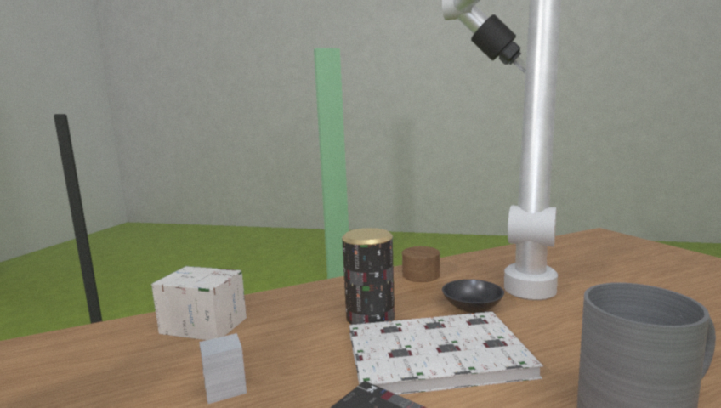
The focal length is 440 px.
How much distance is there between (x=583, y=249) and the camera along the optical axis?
0.855 meters

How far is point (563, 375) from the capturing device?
1.516 feet

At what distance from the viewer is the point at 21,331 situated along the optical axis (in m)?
1.967

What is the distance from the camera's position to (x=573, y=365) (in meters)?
0.478

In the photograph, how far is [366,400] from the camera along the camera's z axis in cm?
37.4

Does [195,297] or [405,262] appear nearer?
[195,297]

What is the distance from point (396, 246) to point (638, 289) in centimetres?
256.6

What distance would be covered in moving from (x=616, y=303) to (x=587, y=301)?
6.1 cm

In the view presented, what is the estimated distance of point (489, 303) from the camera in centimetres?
58.8

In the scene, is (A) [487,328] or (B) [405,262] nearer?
(A) [487,328]

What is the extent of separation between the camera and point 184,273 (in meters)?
0.608

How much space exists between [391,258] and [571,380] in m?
0.238

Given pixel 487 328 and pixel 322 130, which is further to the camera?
pixel 322 130

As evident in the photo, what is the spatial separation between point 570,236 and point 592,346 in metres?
0.626

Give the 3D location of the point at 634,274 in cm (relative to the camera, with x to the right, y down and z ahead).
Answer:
(44.8, 11.5, 72.3)

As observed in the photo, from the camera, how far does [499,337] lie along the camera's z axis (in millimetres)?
515

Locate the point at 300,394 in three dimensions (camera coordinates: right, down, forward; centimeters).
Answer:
(-6.1, 19.3, 44.8)
